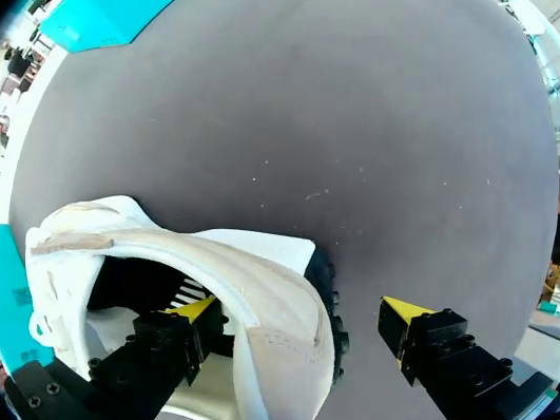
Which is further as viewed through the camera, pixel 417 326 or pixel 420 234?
pixel 420 234

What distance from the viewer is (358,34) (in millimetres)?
162

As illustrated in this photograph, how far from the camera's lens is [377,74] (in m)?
0.16

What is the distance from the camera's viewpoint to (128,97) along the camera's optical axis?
176 mm

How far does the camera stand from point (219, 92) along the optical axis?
0.17 m

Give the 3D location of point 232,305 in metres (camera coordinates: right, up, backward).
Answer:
(-0.016, -0.030, -0.065)

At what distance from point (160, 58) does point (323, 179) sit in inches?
8.68

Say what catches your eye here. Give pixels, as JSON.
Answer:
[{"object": "white shoe", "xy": [283, 296]}]

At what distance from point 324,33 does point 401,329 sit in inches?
9.49

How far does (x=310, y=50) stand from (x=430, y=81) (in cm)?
11.9

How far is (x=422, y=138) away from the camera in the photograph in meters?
0.15

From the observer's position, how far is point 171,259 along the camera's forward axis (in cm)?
7.1

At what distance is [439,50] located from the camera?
154mm

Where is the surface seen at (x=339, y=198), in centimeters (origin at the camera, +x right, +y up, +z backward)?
(4.1, 0.8, -15.2)

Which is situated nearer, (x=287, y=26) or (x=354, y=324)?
(x=354, y=324)

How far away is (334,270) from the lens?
149 mm

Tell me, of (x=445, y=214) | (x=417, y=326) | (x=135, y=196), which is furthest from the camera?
(x=135, y=196)

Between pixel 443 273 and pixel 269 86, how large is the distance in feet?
0.69
